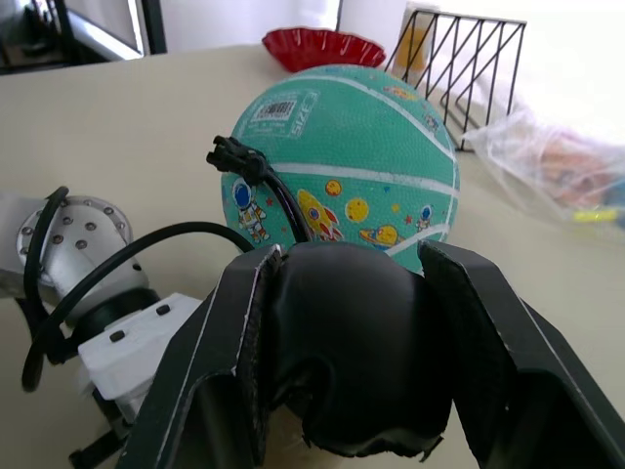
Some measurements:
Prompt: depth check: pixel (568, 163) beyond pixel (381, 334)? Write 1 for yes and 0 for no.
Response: 1

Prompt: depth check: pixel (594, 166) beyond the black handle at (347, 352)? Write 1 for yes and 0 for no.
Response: 1

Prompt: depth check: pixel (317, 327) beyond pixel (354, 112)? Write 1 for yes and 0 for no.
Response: 0

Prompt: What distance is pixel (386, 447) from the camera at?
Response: 65 mm

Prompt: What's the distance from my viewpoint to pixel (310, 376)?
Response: 67 mm

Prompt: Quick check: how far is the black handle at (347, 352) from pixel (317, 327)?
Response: 7 mm

